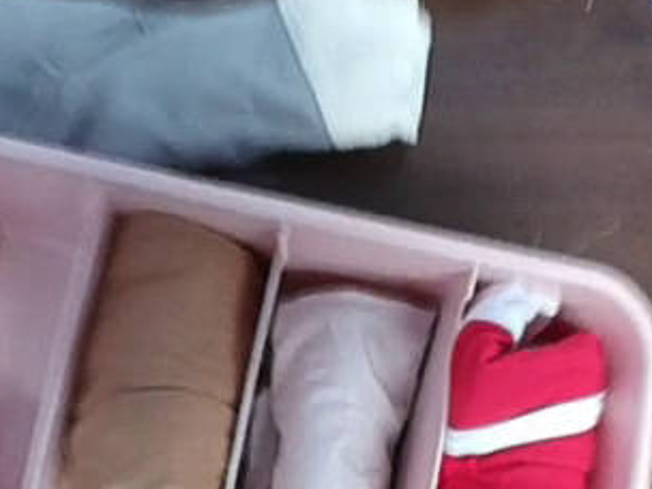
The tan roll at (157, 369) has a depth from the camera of 20.9cm.
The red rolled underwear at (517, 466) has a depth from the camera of 21.0cm.
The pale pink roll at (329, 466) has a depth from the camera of 21.8cm.
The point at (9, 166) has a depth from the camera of 22.1cm.
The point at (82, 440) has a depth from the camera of 20.4cm.
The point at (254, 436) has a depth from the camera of 23.8cm.
